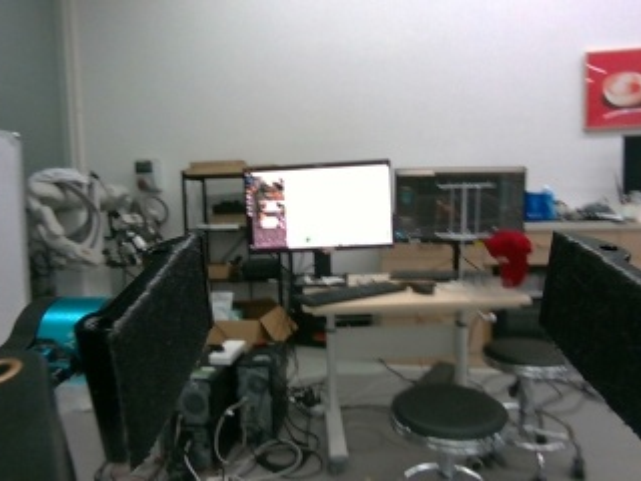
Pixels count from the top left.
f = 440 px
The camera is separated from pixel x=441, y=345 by 6.5 feet.
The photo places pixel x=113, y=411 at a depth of 0.2 feet.
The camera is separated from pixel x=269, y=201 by 6.1 feet.
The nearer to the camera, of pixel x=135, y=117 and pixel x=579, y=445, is pixel x=579, y=445.
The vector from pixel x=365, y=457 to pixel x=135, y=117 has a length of 10.2 feet.
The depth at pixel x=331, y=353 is 6.3 feet.
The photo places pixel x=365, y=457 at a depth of 5.6 feet.
